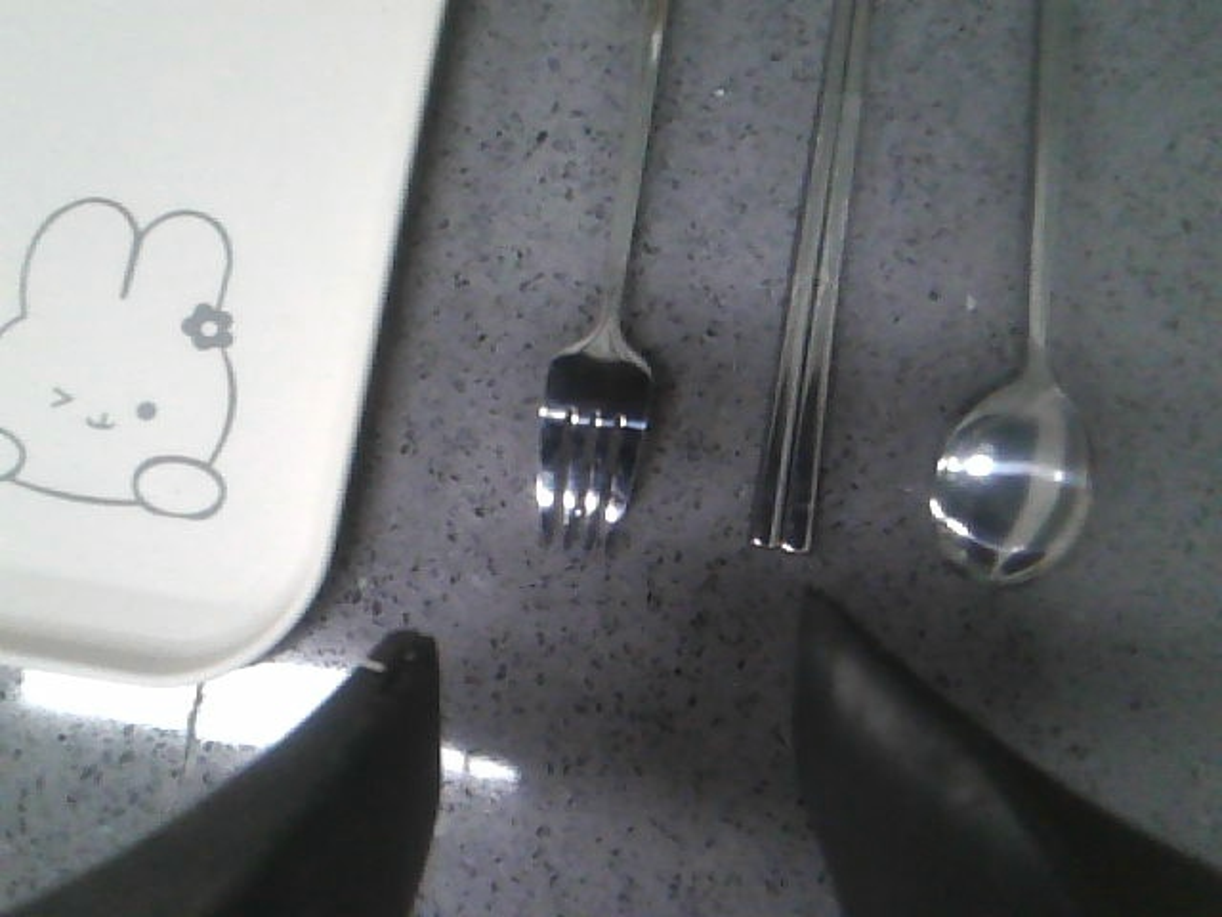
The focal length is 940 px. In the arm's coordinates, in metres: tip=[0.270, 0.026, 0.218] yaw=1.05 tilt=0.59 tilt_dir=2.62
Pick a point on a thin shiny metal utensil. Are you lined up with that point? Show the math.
Thin shiny metal utensil: at (1012, 482)
Spot straight below the gripper: (627, 679)
Offset right in the picture ≈ 0.089 m
Offset up in the picture ≈ 0.042 m
Picture right, in the arm's axes = (cos(yaw), sin(yaw)) = (cos(1.05), sin(1.05)) = (0.498, 0.867)
Picture up, in the arm's axes = (-sin(yaw), cos(yaw)) = (-0.867, 0.498)
Move = offset right * picture right + offset up * picture up = 0.089 * (0.498, 0.867) + 0.042 * (-0.867, 0.498) = (0.008, 0.098) m
New position = tip + move = (0.270, 0.026) + (0.008, 0.098) = (0.278, 0.124) m
Length of the move = sqrt(0.008^2 + 0.098^2) = 0.098 m
Lined up (within 0.02 m)? 0.098 >= 0.02, so no
